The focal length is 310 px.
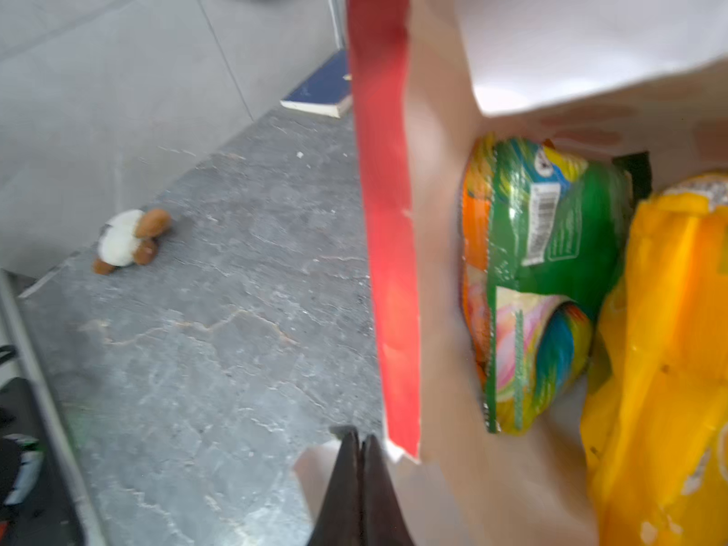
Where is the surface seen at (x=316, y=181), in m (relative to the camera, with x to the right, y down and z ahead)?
(-0.063, -0.113, 0.406)

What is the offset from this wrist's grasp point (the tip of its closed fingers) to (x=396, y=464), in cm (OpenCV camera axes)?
(1.7, 3.7, 5.4)

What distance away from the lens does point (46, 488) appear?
24.5cm

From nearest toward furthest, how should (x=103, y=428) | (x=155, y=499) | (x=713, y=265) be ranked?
(x=713, y=265)
(x=155, y=499)
(x=103, y=428)

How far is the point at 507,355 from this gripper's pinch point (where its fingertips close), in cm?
9.3

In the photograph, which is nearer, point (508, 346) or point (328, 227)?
point (508, 346)

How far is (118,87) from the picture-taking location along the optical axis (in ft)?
1.448

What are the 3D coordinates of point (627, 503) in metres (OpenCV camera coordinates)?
(0.088, 0.072, 0.103)

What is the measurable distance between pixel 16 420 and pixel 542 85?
0.451 metres

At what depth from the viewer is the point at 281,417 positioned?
0.818ft

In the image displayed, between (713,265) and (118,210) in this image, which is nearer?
(713,265)

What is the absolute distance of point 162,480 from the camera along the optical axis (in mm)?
240

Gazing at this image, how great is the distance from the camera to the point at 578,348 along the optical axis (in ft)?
0.528

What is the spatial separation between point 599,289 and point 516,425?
82 mm

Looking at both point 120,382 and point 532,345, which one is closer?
point 532,345

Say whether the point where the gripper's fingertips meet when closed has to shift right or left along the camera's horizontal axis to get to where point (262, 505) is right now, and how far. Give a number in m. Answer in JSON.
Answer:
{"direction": "left", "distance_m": 0.071}

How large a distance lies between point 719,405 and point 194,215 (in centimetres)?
48.0

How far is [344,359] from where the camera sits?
0.267 meters

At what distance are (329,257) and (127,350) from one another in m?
0.225

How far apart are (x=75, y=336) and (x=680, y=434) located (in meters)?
0.481

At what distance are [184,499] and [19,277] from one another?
1.456 ft

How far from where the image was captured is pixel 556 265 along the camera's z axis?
0.151 meters

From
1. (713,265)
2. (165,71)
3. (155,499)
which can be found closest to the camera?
(713,265)

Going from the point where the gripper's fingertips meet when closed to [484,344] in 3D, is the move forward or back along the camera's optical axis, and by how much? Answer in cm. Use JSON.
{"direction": "forward", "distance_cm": 6.6}

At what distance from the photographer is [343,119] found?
1.566ft

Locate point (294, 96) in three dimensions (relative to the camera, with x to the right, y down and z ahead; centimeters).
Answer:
(-12.1, -28.7, 53.0)

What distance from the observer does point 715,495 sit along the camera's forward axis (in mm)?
86
